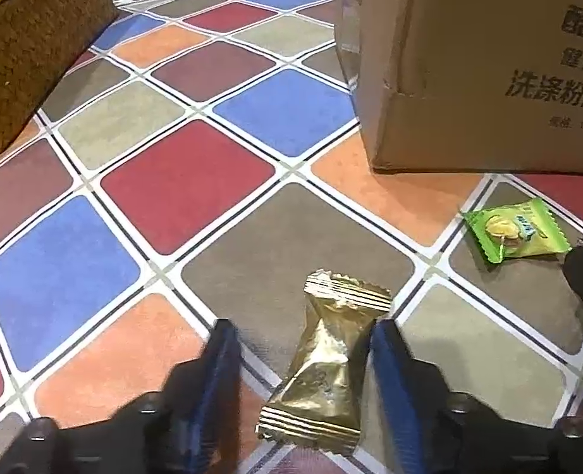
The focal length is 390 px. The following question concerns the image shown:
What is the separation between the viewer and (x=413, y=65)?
0.411 ft

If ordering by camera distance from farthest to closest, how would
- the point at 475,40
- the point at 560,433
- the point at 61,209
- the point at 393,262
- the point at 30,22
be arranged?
1. the point at 30,22
2. the point at 61,209
3. the point at 393,262
4. the point at 475,40
5. the point at 560,433

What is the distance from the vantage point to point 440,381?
3.34 inches

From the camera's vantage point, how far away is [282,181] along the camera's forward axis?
0.565 ft

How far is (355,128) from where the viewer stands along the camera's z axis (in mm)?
195

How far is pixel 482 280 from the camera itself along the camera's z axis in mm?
138

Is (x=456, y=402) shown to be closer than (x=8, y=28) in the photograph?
Yes

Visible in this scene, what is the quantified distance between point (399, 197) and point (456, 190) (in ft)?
0.10

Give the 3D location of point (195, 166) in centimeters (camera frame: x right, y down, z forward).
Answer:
(-4.6, -3.4, 18.1)

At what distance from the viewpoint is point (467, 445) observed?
0.06 m

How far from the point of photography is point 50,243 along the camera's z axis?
154mm

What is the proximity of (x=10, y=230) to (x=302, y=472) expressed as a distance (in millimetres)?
173

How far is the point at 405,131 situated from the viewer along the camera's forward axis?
5.95 inches

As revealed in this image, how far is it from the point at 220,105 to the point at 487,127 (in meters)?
0.14

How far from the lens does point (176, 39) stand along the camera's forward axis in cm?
28.0

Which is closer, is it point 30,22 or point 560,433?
point 560,433

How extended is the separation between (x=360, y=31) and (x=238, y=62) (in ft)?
0.35

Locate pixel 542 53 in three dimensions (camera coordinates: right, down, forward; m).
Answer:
(0.097, -0.071, 0.115)

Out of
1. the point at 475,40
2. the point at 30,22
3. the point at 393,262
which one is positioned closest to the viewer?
the point at 475,40

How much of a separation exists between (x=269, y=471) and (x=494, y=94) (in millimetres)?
158

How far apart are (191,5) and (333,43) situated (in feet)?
0.59

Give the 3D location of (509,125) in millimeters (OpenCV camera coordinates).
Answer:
(95, -49, 147)

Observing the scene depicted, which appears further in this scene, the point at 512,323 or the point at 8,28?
the point at 8,28
